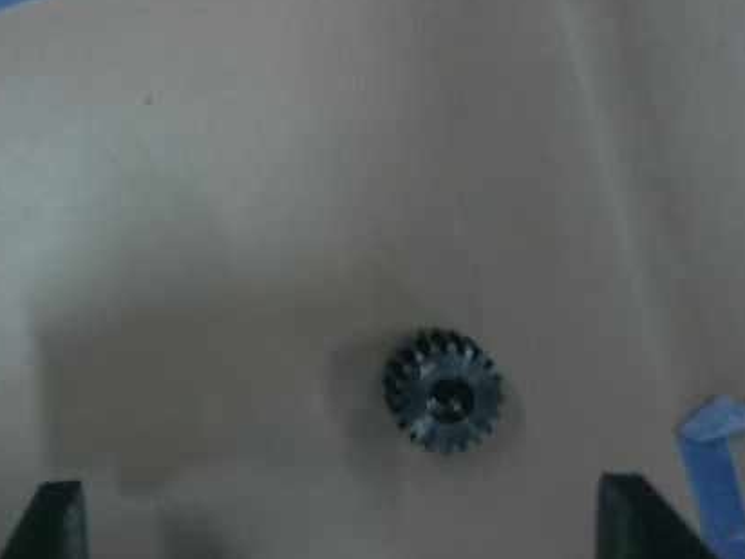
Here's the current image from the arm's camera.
> the small black toothed gear how wide
Tell me briefly.
roughly 24 millimetres
